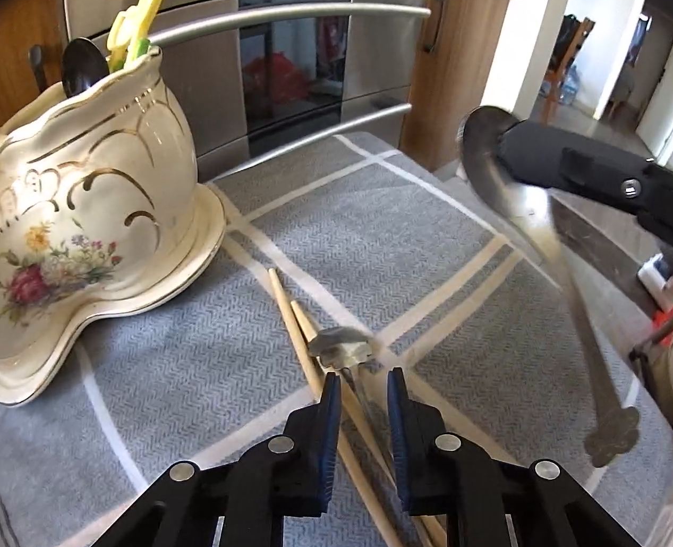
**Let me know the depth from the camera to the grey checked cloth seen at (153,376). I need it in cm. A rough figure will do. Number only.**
13

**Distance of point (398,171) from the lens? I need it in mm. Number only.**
236

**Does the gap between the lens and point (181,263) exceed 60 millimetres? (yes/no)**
Yes.

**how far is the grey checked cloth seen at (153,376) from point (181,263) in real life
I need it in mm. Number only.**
56

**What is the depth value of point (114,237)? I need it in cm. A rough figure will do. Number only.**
10

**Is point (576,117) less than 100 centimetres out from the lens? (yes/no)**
No.

